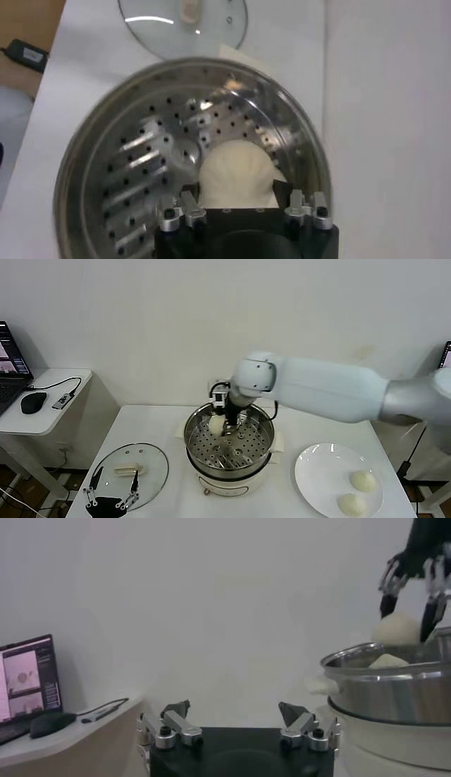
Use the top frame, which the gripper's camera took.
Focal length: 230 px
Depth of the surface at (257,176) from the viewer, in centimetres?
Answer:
22.3
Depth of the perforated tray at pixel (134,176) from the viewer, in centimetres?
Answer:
28.4
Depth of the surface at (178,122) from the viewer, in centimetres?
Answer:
31.4
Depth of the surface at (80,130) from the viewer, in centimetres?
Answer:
21.4
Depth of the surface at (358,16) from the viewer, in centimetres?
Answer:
51.5
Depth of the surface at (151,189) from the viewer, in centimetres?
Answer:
28.7
